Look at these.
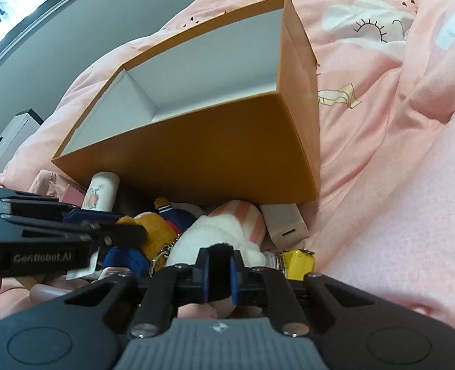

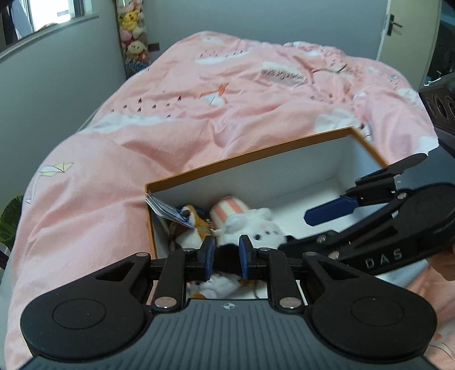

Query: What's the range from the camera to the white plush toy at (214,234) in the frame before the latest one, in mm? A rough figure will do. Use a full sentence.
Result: The white plush toy at (214,234) in the frame before the latest one sits about 191 mm away.
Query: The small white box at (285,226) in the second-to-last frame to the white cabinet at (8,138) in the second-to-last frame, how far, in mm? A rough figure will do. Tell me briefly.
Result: Looks like 899 mm.
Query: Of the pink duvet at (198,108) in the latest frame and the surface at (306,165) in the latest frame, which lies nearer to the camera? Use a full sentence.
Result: That would be the surface at (306,165) in the latest frame.
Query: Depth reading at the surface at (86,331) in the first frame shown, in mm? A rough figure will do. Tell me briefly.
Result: Somewhere near 47 mm.
